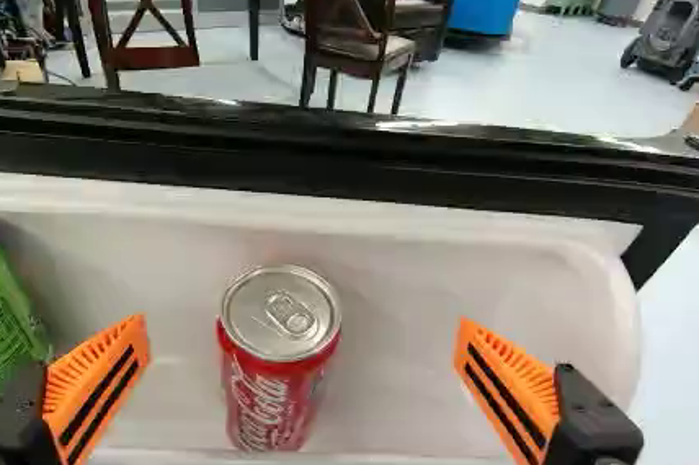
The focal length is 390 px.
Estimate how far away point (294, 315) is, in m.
0.172
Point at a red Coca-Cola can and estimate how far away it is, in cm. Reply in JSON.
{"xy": [281, 312], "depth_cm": 17.3}
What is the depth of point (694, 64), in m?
3.182
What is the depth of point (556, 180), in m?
0.165
